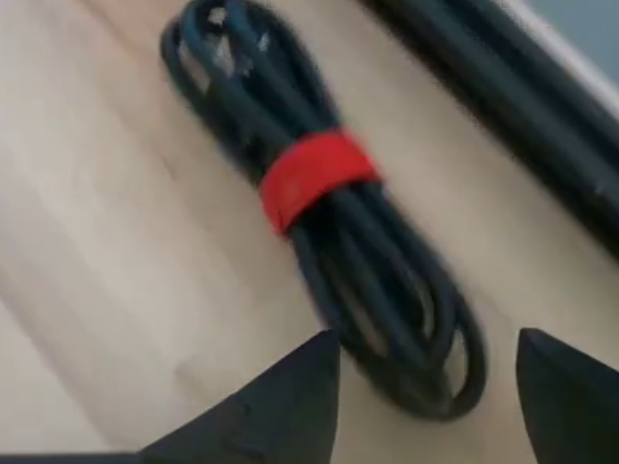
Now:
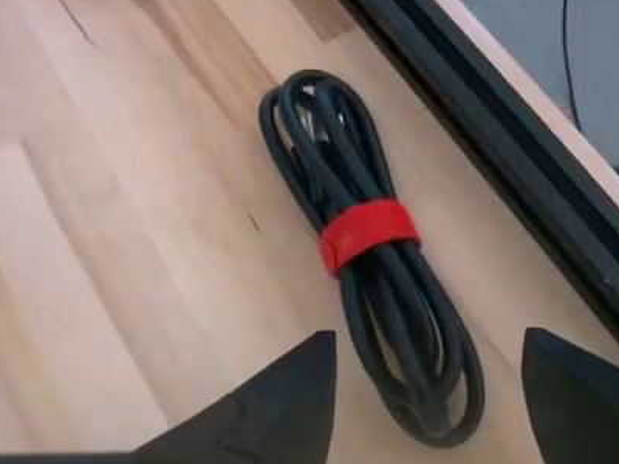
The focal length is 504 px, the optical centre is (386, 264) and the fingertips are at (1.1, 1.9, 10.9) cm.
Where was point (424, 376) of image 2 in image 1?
[411, 342]
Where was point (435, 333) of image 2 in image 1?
[416, 289]
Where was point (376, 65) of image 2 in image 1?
out of view
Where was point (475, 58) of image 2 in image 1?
out of view
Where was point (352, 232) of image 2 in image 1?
[297, 178]
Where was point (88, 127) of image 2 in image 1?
out of view
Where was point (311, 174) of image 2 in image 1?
[237, 114]
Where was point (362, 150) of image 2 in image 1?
[294, 76]
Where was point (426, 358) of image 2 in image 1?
[410, 321]
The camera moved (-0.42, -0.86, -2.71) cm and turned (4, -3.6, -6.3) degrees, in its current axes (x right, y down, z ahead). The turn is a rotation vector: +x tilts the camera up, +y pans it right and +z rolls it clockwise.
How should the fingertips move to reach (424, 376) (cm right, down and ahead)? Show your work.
Same point in image 1: (411, 342)
Lens distortion: small
Without the rotation = (411, 342) rotated by (-4, 3.6, 6.3) degrees = (433, 383)
Parallax in x = 433 − 424 = 9 px, too small to triangulate
Estimated depth ≈ 13.8 cm
Right of the camera = (x − centre x) × depth ÷ focal length = (424 − 386) × 13.8 ÷ 504 = 1.0 cm
Down from the camera = (y − centre y) × depth ÷ focal length = (376 − 264) × 13.8 ÷ 504 = 3.1 cm
Offset = (right, down, depth) − fingertips = (1.0, 3.1, 13.8) − (1.1, 1.9, 10.9) = (-0.1, 1.2, 2.9) cm
If I closed now, would that point be between the fingertips? no
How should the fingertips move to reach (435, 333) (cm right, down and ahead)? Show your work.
Same point in image 1: (416, 289)
Lens distortion: small
Without the rotation = (416, 289) rotated by (-4, 3.6, 6.3) degrees = (443, 330)
Parallax in x = 443 − 435 = 8 px, too small to triangulate
Estimated depth ≈ 14.3 cm
Right of the camera = (x − centre x) × depth ÷ focal length = (435 − 386) × 14.3 ÷ 504 = 1.4 cm
Down from the camera = (y − centre y) × depth ÷ focal length = (333 − 264) × 14.3 ÷ 504 = 2.0 cm
Offset = (right, down, depth) − fingertips = (1.4, 2.0, 14.3) − (1.1, 1.9, 10.9) = (0.3, 0.1, 3.4) cm
If I closed now, would that point be between the fingertips? no
